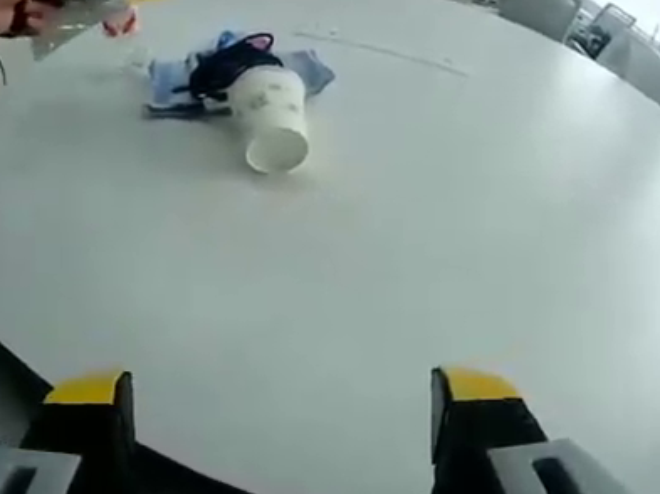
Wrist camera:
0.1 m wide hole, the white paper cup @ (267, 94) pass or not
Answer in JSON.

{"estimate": true}

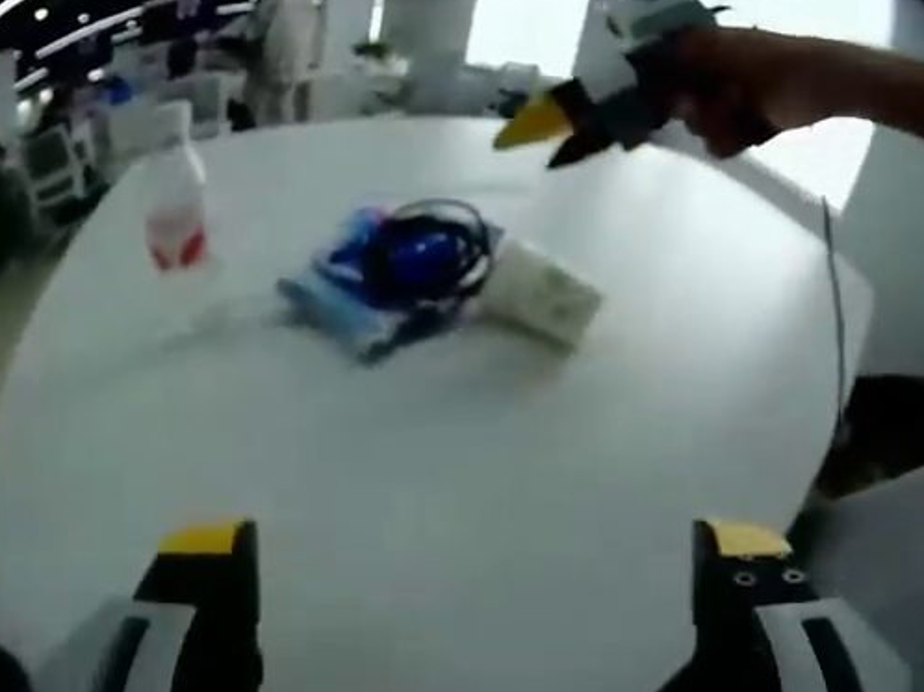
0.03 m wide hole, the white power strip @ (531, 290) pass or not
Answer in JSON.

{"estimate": false}

